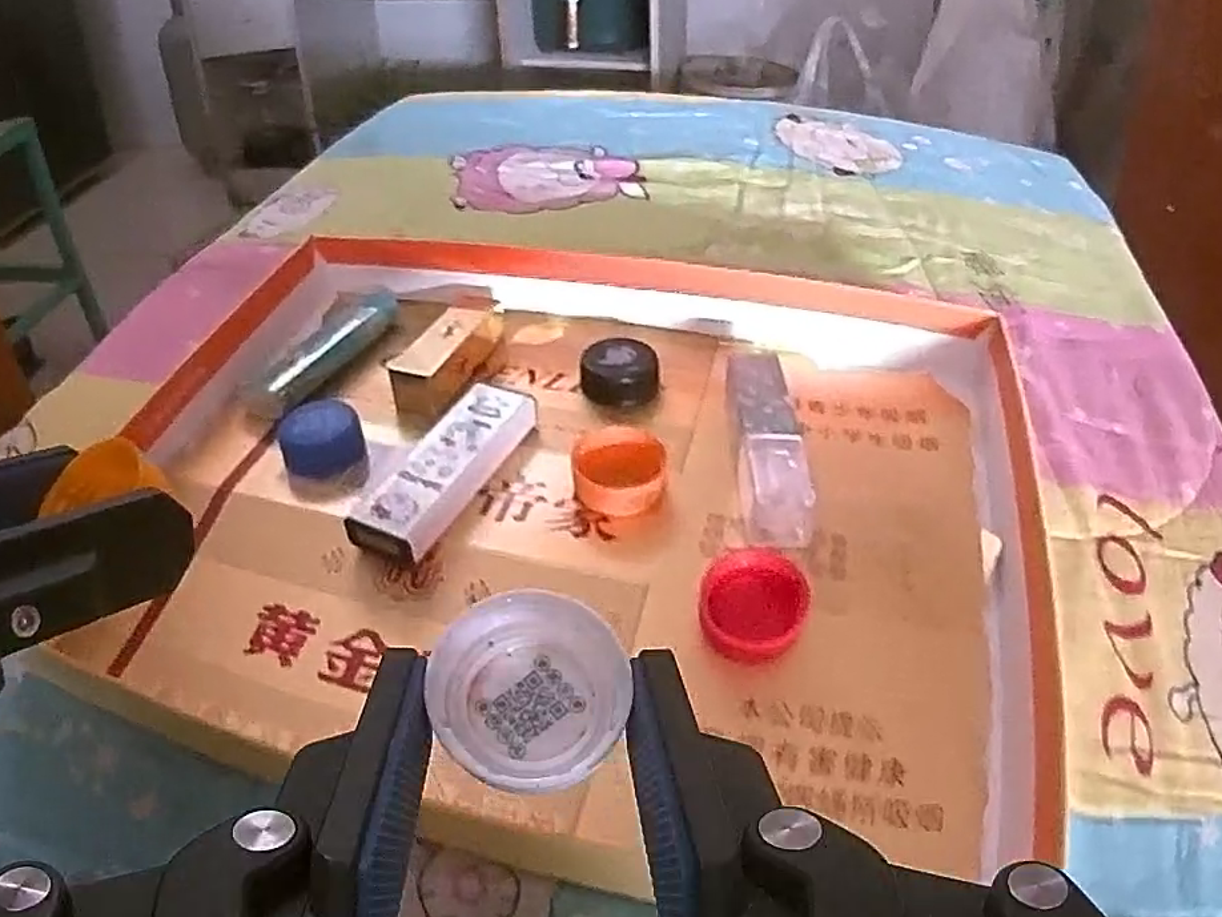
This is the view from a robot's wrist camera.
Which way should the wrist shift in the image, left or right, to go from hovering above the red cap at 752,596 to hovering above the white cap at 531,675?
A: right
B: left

B: left

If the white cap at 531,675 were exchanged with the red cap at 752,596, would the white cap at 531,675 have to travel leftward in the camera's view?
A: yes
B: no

B: no

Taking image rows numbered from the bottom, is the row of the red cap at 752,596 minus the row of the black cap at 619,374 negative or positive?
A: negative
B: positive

A: negative

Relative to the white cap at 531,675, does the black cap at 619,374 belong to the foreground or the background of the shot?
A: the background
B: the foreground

A: the background

